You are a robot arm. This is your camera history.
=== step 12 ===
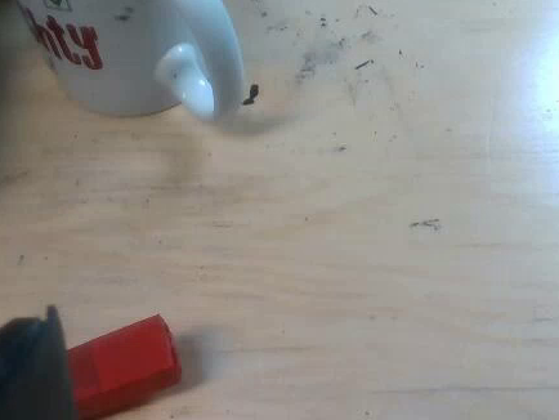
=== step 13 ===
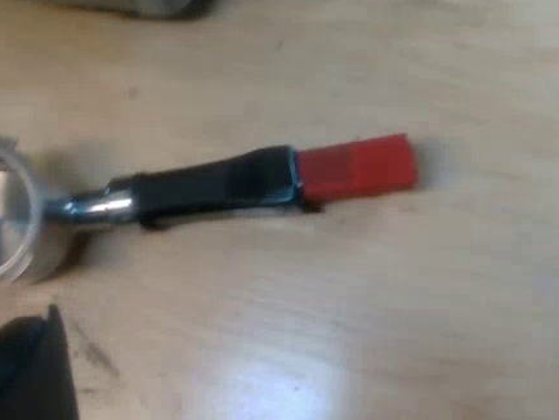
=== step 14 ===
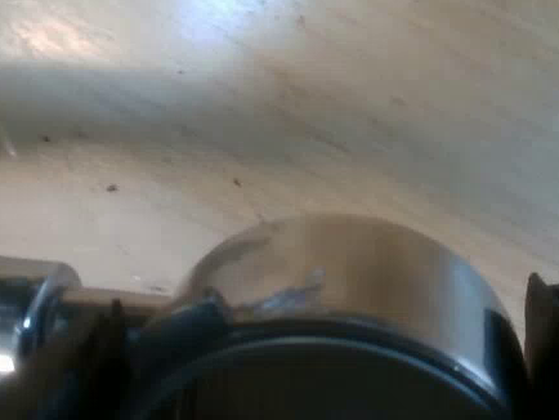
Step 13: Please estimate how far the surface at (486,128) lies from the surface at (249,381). In the real scene, the surface at (486,128) and the surface at (249,381) are separated by 14.8 centimeters, point to point.
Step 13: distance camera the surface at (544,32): The distance between the camera and the surface at (544,32) comes out to 34.0 centimeters.
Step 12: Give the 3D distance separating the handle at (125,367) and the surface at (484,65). The distance separating the handle at (125,367) and the surface at (484,65) is roughly 21.4 centimeters.
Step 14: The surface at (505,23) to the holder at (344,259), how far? Going straight from the surface at (505,23) to the holder at (344,259) covers 11.1 centimeters.
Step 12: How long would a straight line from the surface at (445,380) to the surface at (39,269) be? Straight-line distance, the surface at (445,380) to the surface at (39,269): 16.6 centimeters.
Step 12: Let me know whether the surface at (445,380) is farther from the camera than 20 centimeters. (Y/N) Y.
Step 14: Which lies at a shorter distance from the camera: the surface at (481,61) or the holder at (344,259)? Of the surface at (481,61) and the holder at (344,259), the camera is closer to the holder at (344,259).
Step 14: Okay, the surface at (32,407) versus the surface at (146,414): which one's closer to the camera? Measured from the camera, the closer of the surface at (32,407) and the surface at (146,414) is the surface at (32,407).
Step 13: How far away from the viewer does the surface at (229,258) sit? The surface at (229,258) appears at a camera distance of 34.3 centimeters.
